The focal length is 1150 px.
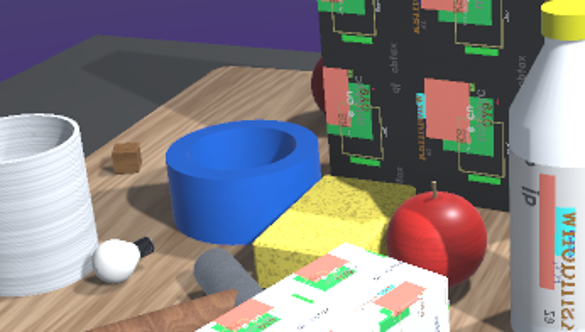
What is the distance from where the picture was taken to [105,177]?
0.90m

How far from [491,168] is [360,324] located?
28.1 centimetres

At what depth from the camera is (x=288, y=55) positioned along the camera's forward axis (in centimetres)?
114.2

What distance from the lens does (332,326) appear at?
52.2 cm

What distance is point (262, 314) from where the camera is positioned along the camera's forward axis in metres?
0.54

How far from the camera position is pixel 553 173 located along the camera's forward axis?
578 millimetres

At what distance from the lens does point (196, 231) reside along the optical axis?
778mm

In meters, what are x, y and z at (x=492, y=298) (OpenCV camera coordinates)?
(0.119, 0.079, 0.677)

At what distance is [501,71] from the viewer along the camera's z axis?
2.430 ft

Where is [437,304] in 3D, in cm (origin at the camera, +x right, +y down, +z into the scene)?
(7.0, 6.6, 55.2)

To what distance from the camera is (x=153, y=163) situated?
0.91 meters

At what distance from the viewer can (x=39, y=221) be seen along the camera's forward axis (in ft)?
2.35

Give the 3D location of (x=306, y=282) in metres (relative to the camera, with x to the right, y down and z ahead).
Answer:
(0.007, 0.056, 0.561)
